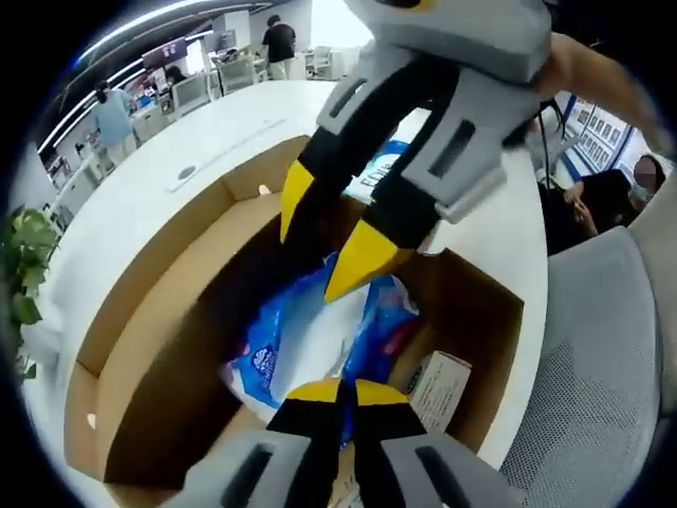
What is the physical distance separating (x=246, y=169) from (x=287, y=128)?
0.271 meters

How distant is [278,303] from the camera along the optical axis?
134mm

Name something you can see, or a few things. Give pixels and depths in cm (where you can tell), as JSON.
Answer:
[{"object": "grey chair", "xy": [604, 359]}, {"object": "blue wipes pack", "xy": [308, 339], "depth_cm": 12.6}, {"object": "brown cardboard shoe box", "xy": [479, 318]}, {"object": "white paper card", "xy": [438, 387], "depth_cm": 10.2}]

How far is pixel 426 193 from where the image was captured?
7.0cm

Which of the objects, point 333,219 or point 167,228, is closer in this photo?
point 333,219

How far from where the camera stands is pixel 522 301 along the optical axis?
3.98 inches

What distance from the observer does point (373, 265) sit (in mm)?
89

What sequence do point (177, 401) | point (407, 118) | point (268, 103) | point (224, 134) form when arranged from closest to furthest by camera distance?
point (177, 401) → point (224, 134) → point (407, 118) → point (268, 103)

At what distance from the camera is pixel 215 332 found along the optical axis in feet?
0.367

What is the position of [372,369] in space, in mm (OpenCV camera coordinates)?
(14, 56, 126)

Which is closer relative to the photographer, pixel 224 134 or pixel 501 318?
pixel 501 318

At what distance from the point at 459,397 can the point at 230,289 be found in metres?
0.141

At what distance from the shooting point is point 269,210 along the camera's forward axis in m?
0.136

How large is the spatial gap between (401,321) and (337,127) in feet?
0.381

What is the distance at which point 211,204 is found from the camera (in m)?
0.211

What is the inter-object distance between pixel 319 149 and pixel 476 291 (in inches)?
4.56

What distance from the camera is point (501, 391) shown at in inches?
3.15

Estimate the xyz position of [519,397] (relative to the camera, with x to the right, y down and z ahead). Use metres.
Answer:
(0.171, 0.121, 0.148)
